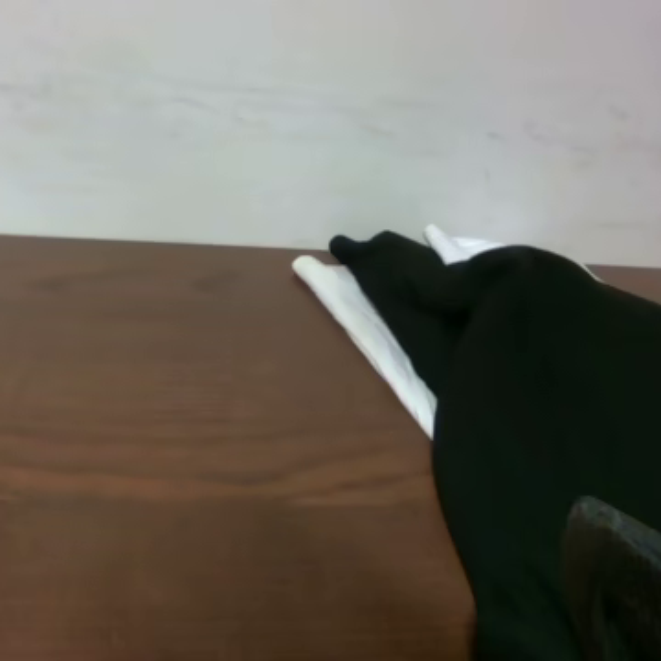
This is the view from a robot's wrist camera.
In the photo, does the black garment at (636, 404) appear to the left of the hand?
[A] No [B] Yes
A

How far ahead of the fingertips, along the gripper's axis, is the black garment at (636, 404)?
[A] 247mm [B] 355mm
A

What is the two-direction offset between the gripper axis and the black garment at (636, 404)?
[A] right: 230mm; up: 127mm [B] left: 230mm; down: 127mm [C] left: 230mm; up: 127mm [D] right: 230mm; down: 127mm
D

